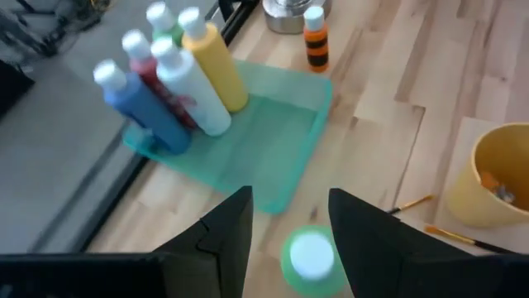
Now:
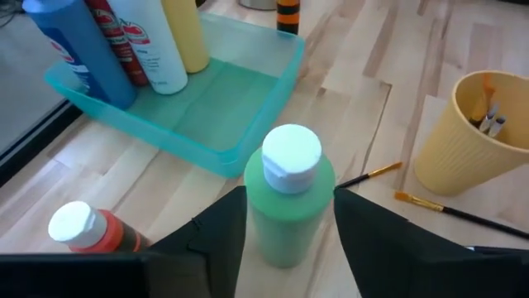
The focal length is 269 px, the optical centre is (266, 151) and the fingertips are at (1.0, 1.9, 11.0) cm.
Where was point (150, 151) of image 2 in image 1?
[206, 192]
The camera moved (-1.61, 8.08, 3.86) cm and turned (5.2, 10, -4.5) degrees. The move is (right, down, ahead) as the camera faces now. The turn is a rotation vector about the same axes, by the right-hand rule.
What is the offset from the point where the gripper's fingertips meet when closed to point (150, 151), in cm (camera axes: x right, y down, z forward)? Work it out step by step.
Match in image 1: (206, 192)
Lens distortion: small
Without the rotation = (206, 192) rotated by (-5.2, -10, 4.5) degrees = (148, 213)
Disparity in y = 213 - 151 = 62 px
Pixels from centre = 213 - 151 = 62 px
Depth = (focal length * move down - pixels from centre * move ahead) / disparity = (269 * 8.08 - 62 * 3.86) / 62 = (2173.52 - 239.32) / 62 = 1934.2 / 62 = 31.2 cm
Right of the camera = (x - centre x) * depth / focal length = (150 - 266) * 31.2 / 269 = -13.5 cm
Down from the camera = (y - centre y) * depth / focal length = (151 - 151) * 31.2 / 269 = 0.0 cm
From the fingertips = (right, down, depth) - fingertips = (-13.5, 0.0, 31.2) - (1.0, 1.9, 11.0) = (-14.5, -1.9, 20.2) cm
Would the fingertips close on that exact spot? no
